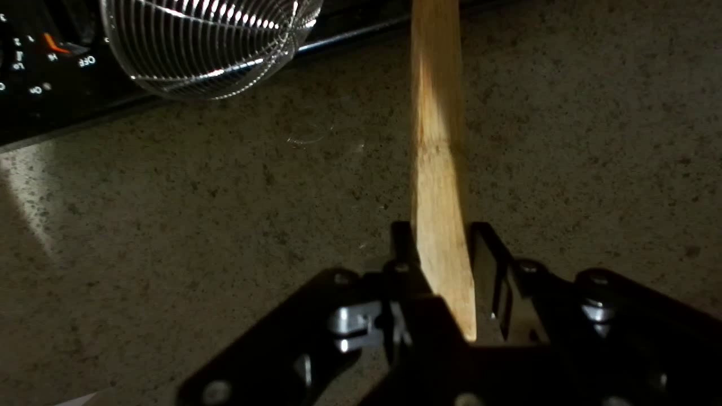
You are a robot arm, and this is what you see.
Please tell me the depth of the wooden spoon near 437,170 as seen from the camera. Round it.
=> The depth is 0.18m.
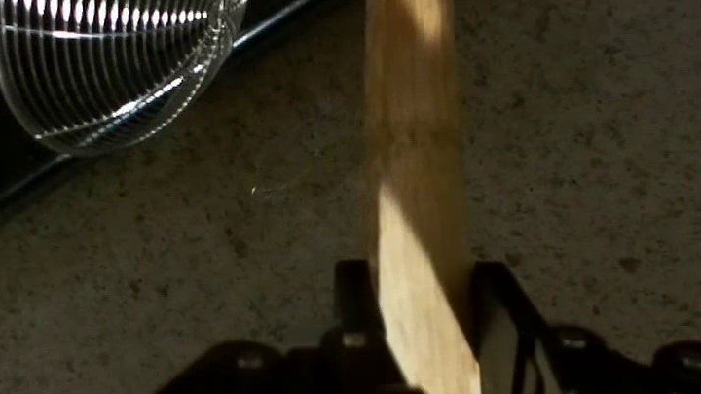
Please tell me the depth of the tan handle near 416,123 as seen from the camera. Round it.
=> The depth is 0.18m.
